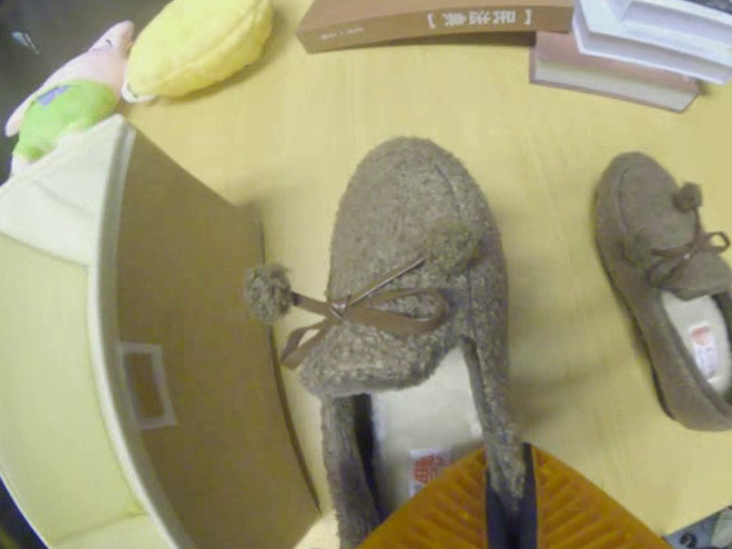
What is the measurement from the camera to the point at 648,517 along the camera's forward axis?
0.218 m

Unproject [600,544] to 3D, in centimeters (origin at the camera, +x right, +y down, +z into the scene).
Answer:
(4.5, 7.1, 6.3)

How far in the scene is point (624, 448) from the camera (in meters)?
0.239

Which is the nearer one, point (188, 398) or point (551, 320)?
point (188, 398)

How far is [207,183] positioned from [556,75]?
0.340 meters

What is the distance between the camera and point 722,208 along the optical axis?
267 mm

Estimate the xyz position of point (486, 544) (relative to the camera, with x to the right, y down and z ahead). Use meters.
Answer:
(0.021, 0.071, 0.074)

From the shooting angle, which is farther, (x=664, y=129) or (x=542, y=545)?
(x=664, y=129)

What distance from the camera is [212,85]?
41.0 cm

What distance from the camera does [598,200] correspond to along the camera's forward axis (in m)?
0.264

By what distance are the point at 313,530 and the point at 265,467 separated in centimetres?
9.6

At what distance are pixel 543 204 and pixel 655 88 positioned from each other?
7.32 inches

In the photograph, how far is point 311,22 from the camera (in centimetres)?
35.5

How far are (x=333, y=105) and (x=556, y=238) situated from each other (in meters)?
0.246

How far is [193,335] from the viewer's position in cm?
21.5

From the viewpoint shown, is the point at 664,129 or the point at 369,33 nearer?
the point at 664,129

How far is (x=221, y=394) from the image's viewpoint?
0.731 feet

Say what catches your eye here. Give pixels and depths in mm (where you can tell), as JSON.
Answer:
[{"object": "open cream storage box", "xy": [79, 379]}, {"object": "round wooden table", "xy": [509, 137], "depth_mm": 323}]
